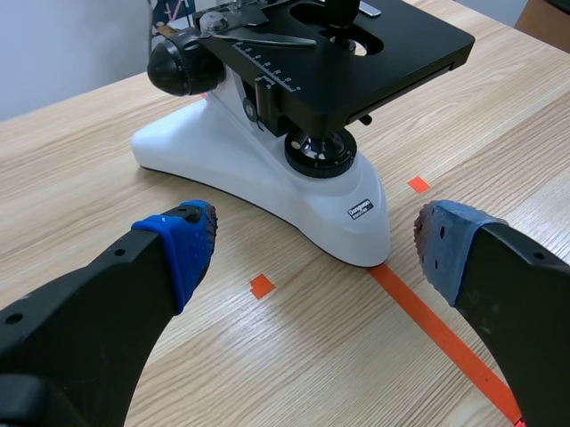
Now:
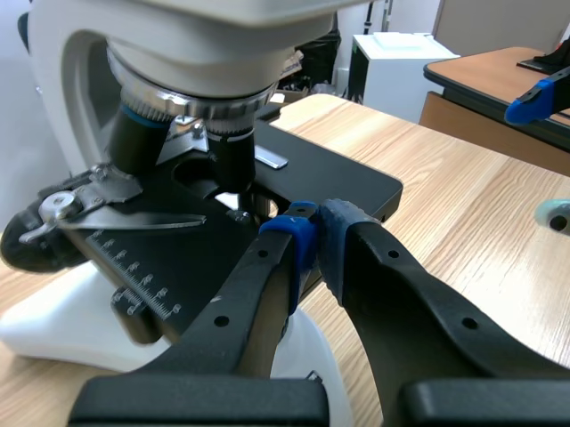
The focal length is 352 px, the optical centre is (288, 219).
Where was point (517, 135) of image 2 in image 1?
out of view
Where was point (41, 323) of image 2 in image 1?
[163, 140]
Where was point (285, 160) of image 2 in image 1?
[378, 11]
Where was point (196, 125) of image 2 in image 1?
out of view
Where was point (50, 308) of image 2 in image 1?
[169, 130]
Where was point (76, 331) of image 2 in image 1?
[188, 149]
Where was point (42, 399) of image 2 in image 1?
[161, 197]
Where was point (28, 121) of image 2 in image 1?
out of view
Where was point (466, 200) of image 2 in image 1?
[537, 105]
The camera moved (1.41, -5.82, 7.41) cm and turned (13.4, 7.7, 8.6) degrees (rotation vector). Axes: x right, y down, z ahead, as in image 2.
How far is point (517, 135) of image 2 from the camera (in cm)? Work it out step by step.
In image 1: out of view, so can't triangulate
Estimated depth ≈ 75.4 cm
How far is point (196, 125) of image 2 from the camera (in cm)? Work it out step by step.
In image 1: out of view, so can't triangulate
Estimated depth ≈ 22.9 cm
